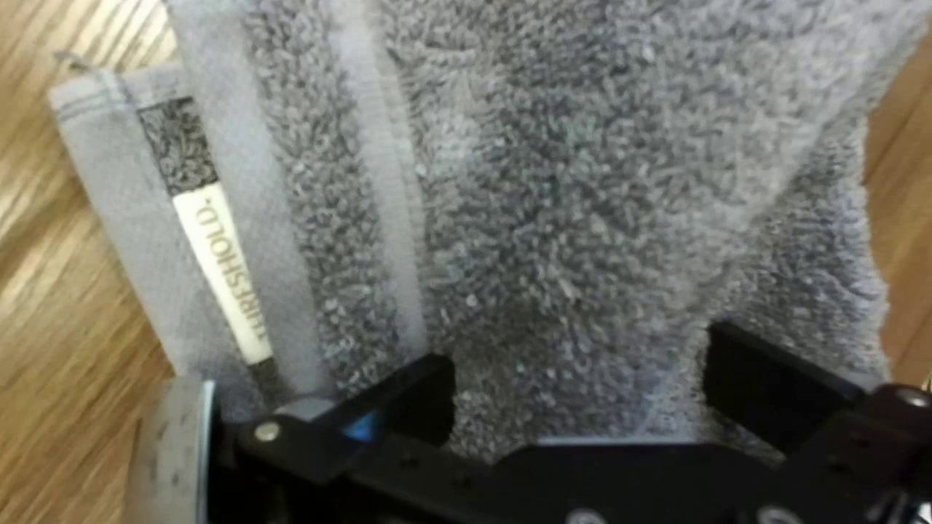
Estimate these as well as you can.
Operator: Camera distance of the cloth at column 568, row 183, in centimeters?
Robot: 11.8 centimeters
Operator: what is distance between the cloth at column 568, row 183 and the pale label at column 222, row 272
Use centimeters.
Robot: 7.8 centimeters
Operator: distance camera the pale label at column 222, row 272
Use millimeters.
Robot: 116 millimeters
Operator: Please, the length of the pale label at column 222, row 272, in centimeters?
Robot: 4.1 centimeters
